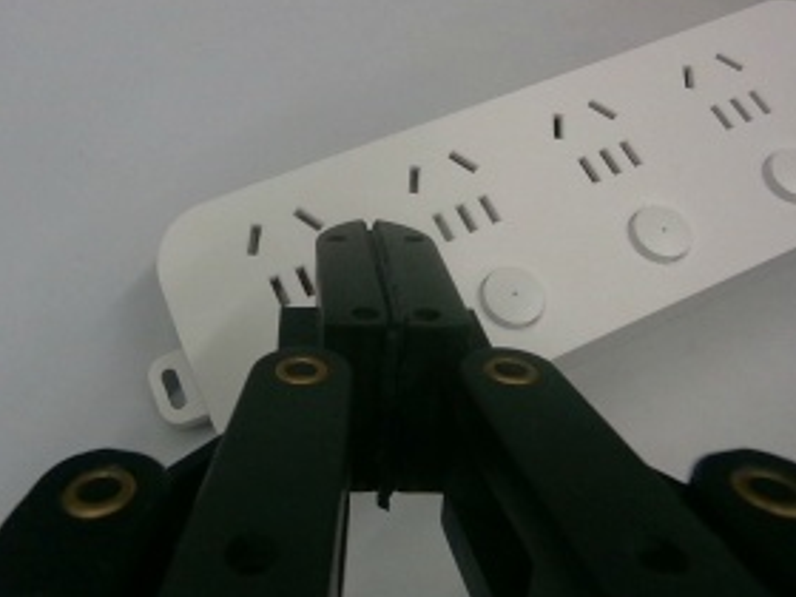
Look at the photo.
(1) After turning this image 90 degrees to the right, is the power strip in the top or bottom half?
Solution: Bottom
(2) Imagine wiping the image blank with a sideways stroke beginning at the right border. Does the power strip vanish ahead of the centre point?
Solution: Yes
